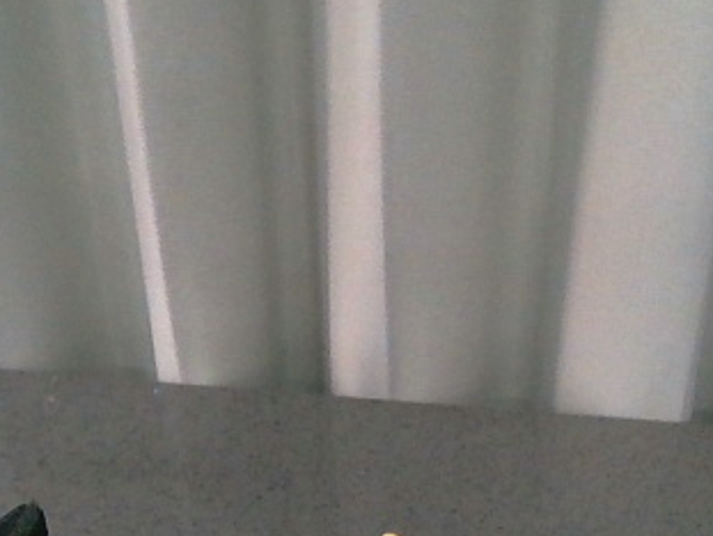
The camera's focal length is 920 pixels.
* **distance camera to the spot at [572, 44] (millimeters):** 567
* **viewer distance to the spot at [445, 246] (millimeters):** 616
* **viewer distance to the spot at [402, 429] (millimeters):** 622
